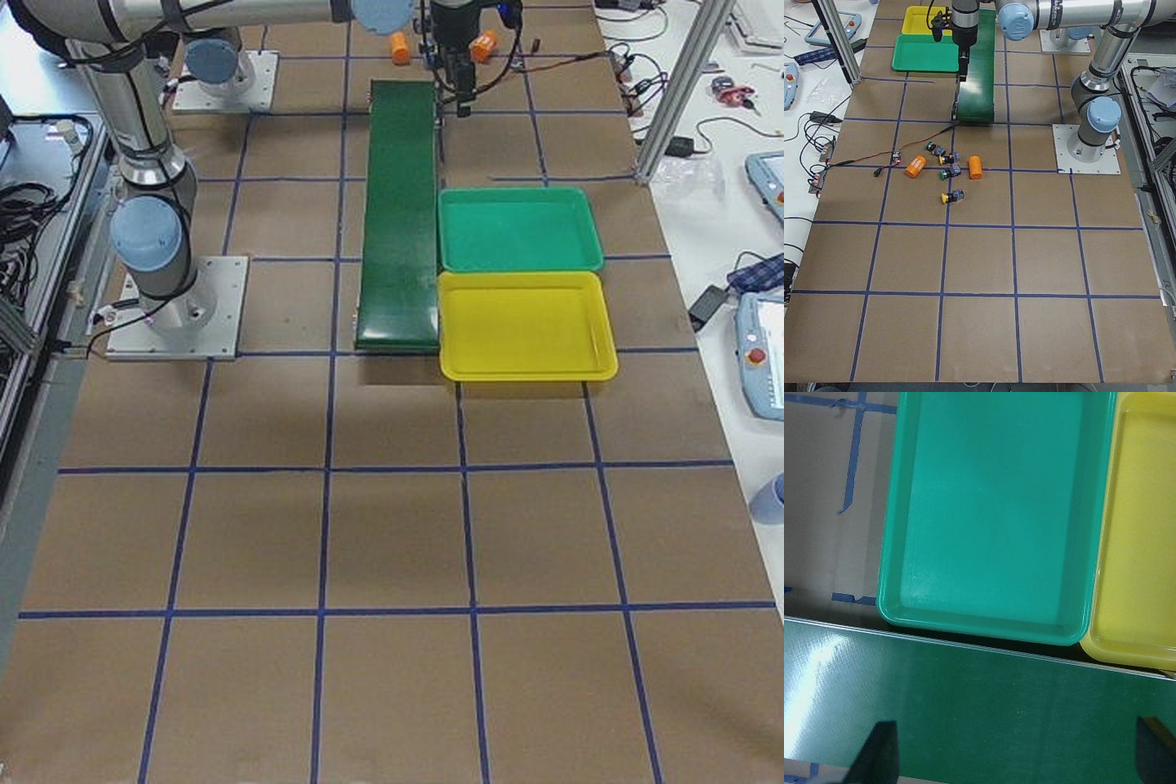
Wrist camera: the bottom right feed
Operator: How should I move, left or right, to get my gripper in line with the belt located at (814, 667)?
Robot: left
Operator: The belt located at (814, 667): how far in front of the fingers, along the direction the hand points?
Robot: 25.5 centimeters
